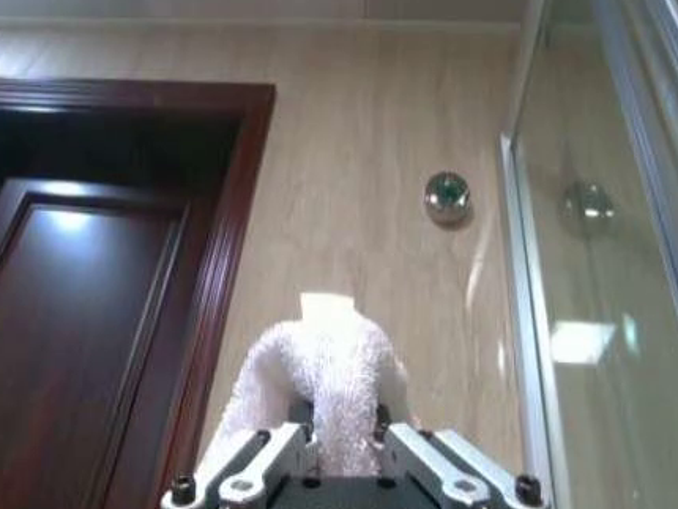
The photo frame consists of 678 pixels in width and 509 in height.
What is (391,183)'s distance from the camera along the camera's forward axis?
42.36 inches

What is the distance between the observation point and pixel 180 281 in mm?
1097

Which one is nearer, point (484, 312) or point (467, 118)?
point (484, 312)

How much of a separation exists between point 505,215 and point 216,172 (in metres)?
0.67

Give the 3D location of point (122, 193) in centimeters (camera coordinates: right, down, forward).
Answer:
(-53.8, -11.4, 124.0)

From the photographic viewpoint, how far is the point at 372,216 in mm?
1036

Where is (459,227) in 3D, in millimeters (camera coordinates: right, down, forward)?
(233, -39, 1012)

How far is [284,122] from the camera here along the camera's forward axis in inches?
46.76

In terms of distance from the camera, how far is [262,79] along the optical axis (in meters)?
1.27

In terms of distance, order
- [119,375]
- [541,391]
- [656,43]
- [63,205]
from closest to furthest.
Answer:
[656,43] < [541,391] < [119,375] < [63,205]

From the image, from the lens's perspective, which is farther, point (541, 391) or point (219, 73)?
point (219, 73)

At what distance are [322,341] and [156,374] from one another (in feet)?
2.80

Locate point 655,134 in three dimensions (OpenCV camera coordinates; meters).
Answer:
(0.319, -0.091, 0.533)

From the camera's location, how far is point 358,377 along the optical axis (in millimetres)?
211

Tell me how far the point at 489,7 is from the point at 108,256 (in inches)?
40.11

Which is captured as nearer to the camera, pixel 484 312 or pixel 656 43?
pixel 656 43

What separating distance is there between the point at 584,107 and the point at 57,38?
1355 mm

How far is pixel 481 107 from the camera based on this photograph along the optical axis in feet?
3.88

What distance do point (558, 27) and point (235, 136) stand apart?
699 millimetres

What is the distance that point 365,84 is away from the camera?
123.9cm

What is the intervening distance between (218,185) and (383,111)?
420 mm

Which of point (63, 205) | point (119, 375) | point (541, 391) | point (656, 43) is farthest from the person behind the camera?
point (63, 205)

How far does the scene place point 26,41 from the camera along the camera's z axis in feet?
4.60
